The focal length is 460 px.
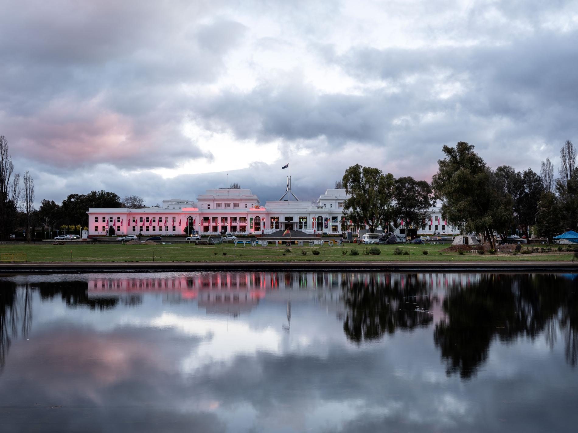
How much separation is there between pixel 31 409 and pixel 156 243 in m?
65.1

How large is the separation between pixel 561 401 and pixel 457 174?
4270 centimetres

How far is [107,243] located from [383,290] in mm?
64676

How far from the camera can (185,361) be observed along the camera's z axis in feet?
29.2

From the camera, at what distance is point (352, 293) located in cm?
1795

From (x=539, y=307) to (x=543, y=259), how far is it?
23367 mm

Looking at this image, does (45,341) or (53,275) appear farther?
(53,275)

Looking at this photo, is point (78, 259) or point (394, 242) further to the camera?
point (394, 242)

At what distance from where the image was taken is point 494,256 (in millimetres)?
40625

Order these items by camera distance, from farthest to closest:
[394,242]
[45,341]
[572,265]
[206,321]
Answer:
[394,242] > [572,265] > [206,321] > [45,341]

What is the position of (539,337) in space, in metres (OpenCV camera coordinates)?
(5.82, 2.82, 10.72)

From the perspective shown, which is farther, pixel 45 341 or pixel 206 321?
pixel 206 321

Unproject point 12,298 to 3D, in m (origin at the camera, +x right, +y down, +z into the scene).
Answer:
(-10.17, 3.03, 16.94)

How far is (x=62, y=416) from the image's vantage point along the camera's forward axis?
6.53 m

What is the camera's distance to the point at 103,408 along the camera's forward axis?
678 cm

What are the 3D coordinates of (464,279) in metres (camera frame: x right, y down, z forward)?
(8.83, 3.17, 23.20)

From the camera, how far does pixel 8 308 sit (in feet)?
48.9

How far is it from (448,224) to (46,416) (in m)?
53.9

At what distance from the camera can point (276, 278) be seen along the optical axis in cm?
2398

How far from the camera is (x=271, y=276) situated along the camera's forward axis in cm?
2486

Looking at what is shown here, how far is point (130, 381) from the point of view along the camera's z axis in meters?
7.85

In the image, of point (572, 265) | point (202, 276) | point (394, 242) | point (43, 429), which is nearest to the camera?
point (43, 429)

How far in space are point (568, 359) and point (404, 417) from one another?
4683mm
